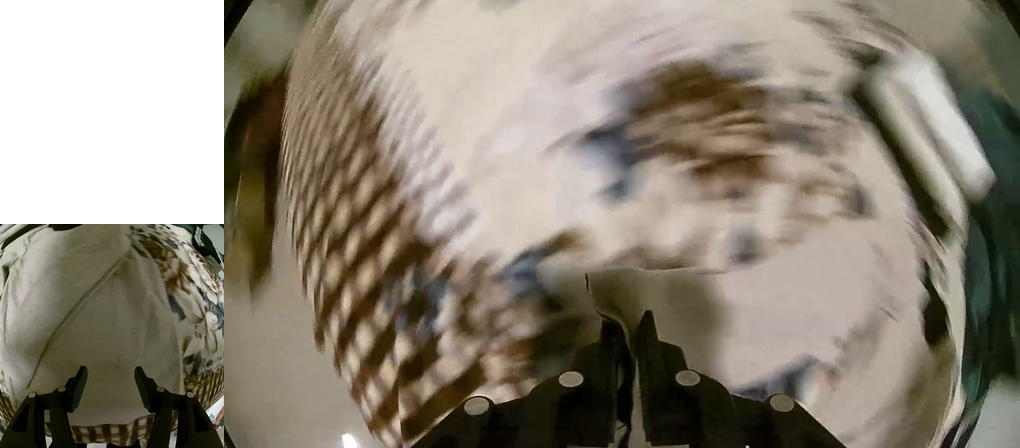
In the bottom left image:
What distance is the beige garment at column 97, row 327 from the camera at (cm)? 14.4 cm.
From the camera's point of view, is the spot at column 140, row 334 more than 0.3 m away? Nope.
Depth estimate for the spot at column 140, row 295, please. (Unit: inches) 6.1 in or so.
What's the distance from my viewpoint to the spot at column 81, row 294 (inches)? The camera is 5.6 in from the spot at column 81, row 294.
